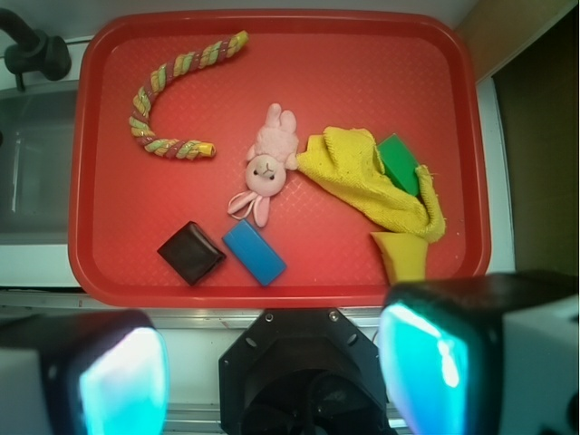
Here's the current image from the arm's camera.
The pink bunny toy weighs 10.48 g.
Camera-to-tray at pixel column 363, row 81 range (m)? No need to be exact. 0.31
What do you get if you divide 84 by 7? Dividing 84 by 7 gives 12.
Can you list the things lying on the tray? A twisted rope, pink bunny toy, yellow cloth, green block, blue block, dark brown block and yellow block.
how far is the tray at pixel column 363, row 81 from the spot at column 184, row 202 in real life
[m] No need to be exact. 0.22
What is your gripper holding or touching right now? My gripper doesn't appear to be holding anything.
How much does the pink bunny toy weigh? 10.48 g
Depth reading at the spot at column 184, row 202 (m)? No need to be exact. 0.29
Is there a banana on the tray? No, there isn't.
